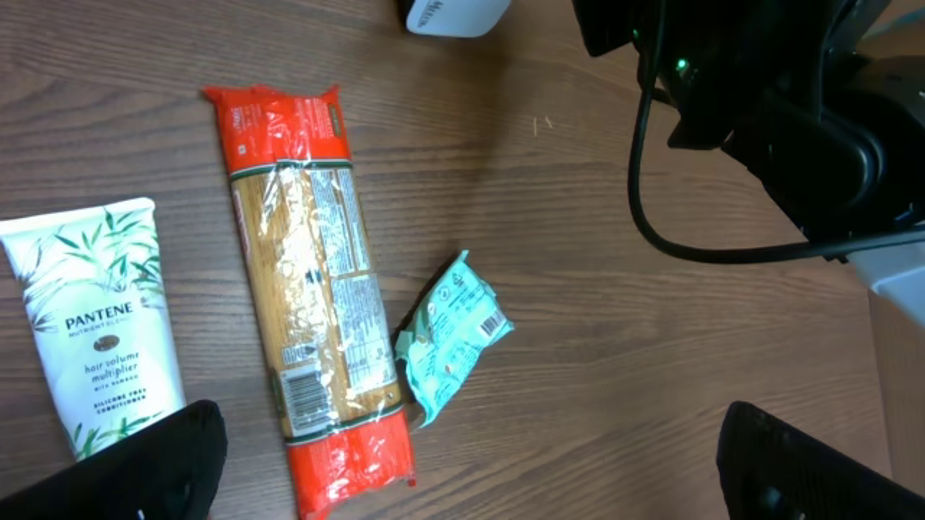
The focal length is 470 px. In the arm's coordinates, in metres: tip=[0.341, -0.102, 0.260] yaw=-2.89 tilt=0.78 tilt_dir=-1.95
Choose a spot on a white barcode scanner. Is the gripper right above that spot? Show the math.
White barcode scanner: at (441, 20)
Going straight down, the gripper lands at: (272, 358)
Offset right in the image ≈ 0.117 m
Offset up in the image ≈ 0.282 m
Image right, in the arm's axes = (cos(yaw), sin(yaw)) = (cos(-2.89), sin(-2.89)) = (-0.969, -0.249)
Image up, in the arm's axes = (-sin(yaw), cos(yaw)) = (0.249, -0.969)
Move = offset right · image right + offset up · image up = 0.117 · (-0.969, -0.249) + 0.282 · (0.249, -0.969) = (-0.043, -0.302) m
New position = tip + move = (0.341, -0.102) + (-0.043, -0.302) = (0.298, -0.404) m
Distance to move = √((-0.043)² + (-0.302)²) = 0.305 m
Lined up (within 0.02 m)? 0.305 ≥ 0.02, so no
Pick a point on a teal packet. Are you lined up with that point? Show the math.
Teal packet: at (460, 324)
Going straight down, the gripper lands at: (272, 358)
Offset right in the image ≈ 0.137 m
Offset up in the image ≈ 0.025 m
Image right, in the arm's axes = (cos(yaw), sin(yaw)) = (cos(-2.89), sin(-2.89)) = (-0.969, -0.249)
Image up, in the arm's axes = (-sin(yaw), cos(yaw)) = (0.249, -0.969)
Move = offset right · image right + offset up · image up = 0.137 · (-0.969, -0.249) + 0.025 · (0.249, -0.969) = (-0.127, -0.058) m
New position = tip + move = (0.341, -0.102) + (-0.127, -0.058) = (0.214, -0.160) m
Distance to move = √((-0.127)² + (-0.058)²) = 0.140 m
Lined up (within 0.02 m)? 0.140 ≥ 0.02, so no
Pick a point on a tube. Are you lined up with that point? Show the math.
Tube: at (84, 253)
Going straight down, the gripper lands at: (272, 358)
Offset right in the image ≈ -0.107 m
Offset up in the image ≈ 0.062 m
Image right, in the arm's axes = (cos(yaw), sin(yaw)) = (cos(-2.89), sin(-2.89)) = (-0.969, -0.249)
Image up, in the arm's axes = (-sin(yaw), cos(yaw)) = (0.249, -0.969)
Move = offset right · image right + offset up · image up = -0.107 · (-0.969, -0.249) + 0.062 · (0.249, -0.969) = (0.119, -0.033) m
New position = tip + move = (0.341, -0.102) + (0.119, -0.033) = (0.460, -0.135) m
Distance to move = √(0.119² + (-0.033)²) = 0.123 m
Lined up (within 0.02 m)? 0.123 ≥ 0.02, so no
